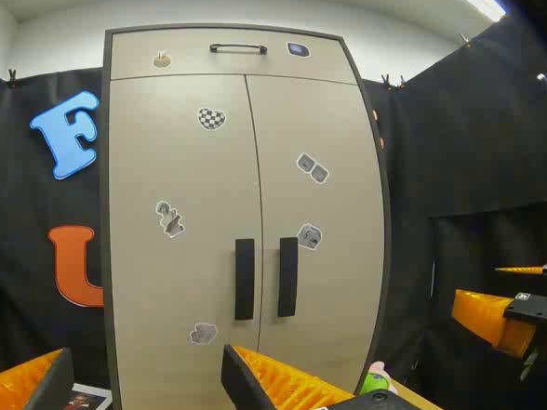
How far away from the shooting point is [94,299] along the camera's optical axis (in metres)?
0.56

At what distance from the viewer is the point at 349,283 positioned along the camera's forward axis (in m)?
0.42

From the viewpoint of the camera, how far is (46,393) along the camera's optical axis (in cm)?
6.8

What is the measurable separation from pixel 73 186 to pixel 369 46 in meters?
1.40

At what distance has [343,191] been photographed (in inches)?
16.93

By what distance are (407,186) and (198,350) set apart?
0.79 metres

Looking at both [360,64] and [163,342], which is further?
[360,64]

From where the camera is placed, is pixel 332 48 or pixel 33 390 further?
pixel 332 48

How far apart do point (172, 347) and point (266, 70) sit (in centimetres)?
48.1

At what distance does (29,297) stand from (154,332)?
0.44 meters

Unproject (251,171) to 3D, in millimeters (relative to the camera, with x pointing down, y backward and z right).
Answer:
(-50, -399, -28)

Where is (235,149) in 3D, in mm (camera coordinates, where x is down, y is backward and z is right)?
(-85, -397, -48)

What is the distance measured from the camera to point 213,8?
39.76 inches

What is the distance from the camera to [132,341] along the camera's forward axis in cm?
33.2

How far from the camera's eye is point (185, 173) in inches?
14.83

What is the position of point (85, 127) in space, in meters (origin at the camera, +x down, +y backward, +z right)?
(-0.228, -0.598, -0.440)

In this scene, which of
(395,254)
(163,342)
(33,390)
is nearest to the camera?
(33,390)

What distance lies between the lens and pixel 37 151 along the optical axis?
55.3cm

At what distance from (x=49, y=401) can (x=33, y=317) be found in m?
0.67

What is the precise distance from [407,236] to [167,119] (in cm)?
78.8

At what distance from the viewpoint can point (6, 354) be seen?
44.1 cm

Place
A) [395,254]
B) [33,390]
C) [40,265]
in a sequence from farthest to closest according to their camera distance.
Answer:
[395,254] > [40,265] > [33,390]

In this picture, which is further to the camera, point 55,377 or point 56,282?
point 56,282
